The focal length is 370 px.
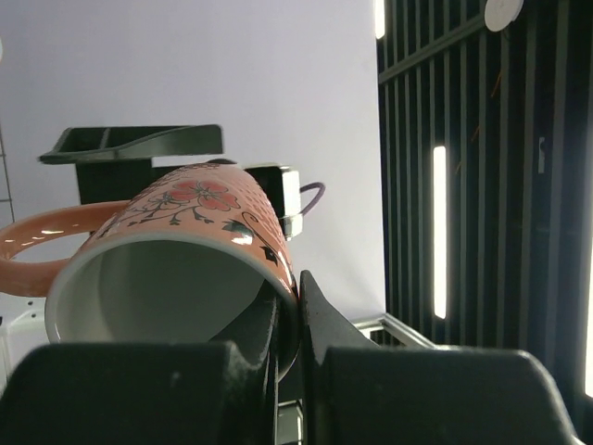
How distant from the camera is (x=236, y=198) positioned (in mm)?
136

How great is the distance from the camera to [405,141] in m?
2.69

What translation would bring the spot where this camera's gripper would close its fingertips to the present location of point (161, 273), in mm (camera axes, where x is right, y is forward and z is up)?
(-57, 12, -3)

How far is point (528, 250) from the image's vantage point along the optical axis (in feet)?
5.93

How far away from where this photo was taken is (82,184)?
0.25m

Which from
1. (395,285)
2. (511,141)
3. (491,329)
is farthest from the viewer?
(395,285)

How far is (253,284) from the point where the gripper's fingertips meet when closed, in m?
0.02

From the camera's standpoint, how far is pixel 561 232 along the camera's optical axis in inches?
64.35

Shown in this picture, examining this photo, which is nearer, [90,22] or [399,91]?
[90,22]

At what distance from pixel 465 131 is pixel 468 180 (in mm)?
284

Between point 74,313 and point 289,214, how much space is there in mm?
188

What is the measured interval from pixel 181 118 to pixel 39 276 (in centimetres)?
74.9

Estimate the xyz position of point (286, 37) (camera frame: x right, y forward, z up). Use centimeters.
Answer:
(-2.5, 86.2, 44.6)

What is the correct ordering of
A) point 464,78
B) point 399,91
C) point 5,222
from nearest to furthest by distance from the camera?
point 5,222
point 464,78
point 399,91

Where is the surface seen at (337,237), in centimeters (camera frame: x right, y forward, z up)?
(10.5, 94.5, -3.4)

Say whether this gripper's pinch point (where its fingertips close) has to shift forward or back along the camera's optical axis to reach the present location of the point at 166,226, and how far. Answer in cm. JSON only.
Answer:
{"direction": "back", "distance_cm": 4.5}

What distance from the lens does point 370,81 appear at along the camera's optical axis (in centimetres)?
92.7

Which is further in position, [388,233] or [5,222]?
[388,233]

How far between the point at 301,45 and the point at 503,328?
6.113 feet

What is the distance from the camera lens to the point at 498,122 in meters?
1.90

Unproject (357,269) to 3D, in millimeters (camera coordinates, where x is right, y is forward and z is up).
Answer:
(159, 968, -119)

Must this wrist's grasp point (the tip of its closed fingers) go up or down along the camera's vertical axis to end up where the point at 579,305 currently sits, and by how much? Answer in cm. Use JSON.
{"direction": "down", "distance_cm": 35.1}

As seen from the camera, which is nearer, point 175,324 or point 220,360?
point 220,360

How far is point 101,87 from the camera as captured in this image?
0.76 meters

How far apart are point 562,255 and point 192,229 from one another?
78.56 inches

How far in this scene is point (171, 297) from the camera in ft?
0.53

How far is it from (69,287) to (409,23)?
2.81 m
